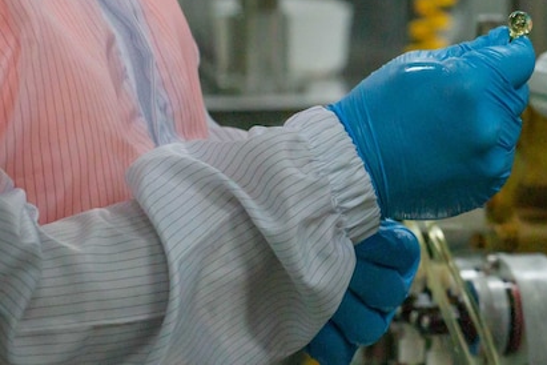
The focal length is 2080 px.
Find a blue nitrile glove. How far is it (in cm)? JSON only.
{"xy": [439, 123], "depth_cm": 142.4}
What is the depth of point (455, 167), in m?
1.432
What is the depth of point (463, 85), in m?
1.426
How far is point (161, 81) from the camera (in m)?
1.559
